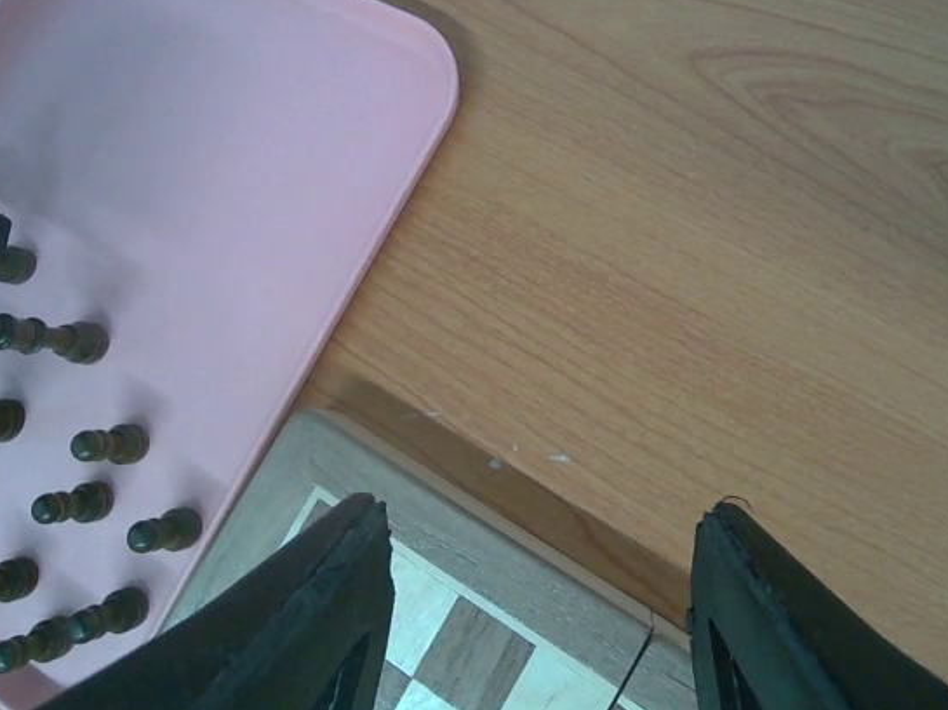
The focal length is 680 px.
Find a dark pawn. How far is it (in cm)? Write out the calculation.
Position in the image: (178, 528)
Endpoints: (127, 532), (200, 528)
Size in the image = √((200 - 127)² + (532 - 528)²) = 73 px
Actual size ≈ 2.7 cm
Depth = focal length × actual size / size in the image = 680 × 2.7 / 73 = 25.2 cm
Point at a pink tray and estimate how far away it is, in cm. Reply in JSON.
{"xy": [213, 122], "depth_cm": 29.4}
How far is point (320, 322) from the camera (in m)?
0.270
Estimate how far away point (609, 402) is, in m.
0.254
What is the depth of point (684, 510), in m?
0.244
